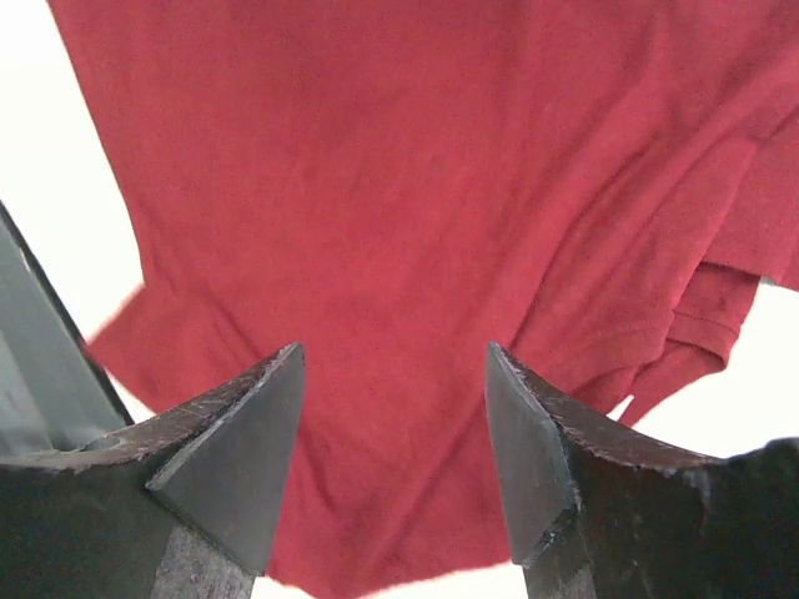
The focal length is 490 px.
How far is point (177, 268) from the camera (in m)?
0.291
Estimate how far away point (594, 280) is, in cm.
30.3
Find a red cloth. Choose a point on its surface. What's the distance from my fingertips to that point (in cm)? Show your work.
Where the fingertips would meet: pixel (391, 357), depth ≈ 14.9 cm
Red cloth: pixel (395, 186), depth ≈ 29.4 cm
Forward = object depth - fingertip depth = 29.4 - 14.9 = 14.5 cm
Right of the fingertips ≈ -0.3 cm
Down from the fingertips ≈ -8.4 cm
Straight-line distance = √(forward² + right² + down²) = √(14.5² + (-0.3)² + (-8.4)²) = 16.8 cm
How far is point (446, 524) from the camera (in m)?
0.306
